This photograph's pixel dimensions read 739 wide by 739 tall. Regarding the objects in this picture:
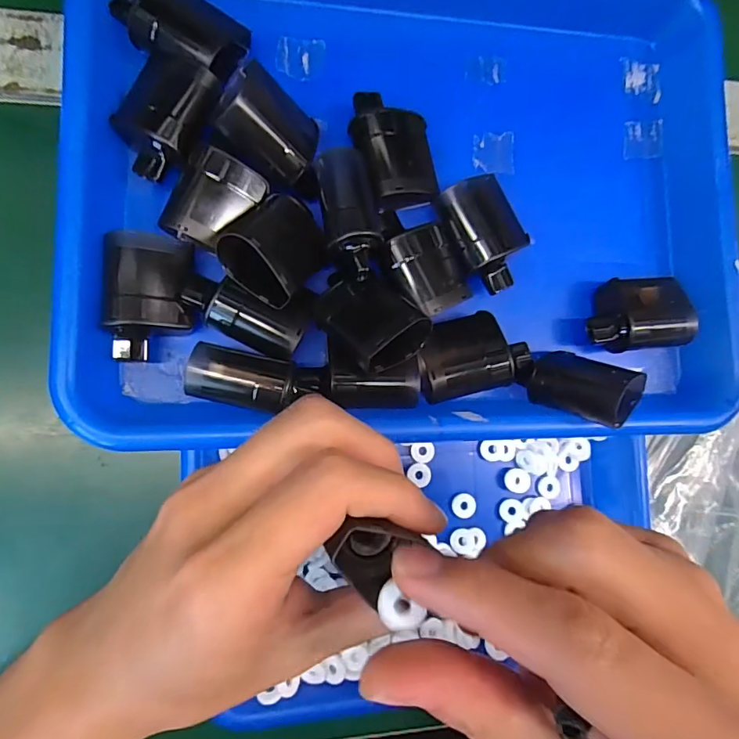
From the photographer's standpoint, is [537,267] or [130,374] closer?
[130,374]

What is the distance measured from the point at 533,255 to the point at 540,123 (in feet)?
0.251

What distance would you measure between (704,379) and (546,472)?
0.316 ft

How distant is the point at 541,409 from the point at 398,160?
0.453 ft

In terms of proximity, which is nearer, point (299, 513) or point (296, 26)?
point (299, 513)

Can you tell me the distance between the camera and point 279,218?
22.5 cm

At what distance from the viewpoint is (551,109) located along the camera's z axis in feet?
0.881

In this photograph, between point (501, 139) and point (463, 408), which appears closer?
point (463, 408)

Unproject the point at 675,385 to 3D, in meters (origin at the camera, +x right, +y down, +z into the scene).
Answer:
(0.170, 0.009, 0.265)

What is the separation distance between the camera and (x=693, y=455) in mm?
292

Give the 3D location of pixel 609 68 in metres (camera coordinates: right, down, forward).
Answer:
(0.140, -0.175, 0.278)

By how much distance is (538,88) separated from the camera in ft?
0.879

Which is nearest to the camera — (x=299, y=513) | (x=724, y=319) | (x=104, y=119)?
(x=299, y=513)

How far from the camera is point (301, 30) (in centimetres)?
25.1

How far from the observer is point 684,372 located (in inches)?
10.34

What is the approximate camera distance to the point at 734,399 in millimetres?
243

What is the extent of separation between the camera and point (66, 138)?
203mm

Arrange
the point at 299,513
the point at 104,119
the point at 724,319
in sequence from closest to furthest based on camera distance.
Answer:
1. the point at 299,513
2. the point at 104,119
3. the point at 724,319

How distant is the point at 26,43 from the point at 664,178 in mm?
362

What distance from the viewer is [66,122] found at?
20.3cm

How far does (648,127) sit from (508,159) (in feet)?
0.308

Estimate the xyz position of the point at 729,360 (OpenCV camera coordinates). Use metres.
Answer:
(0.187, -0.005, 0.248)

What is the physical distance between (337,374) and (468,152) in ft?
0.471
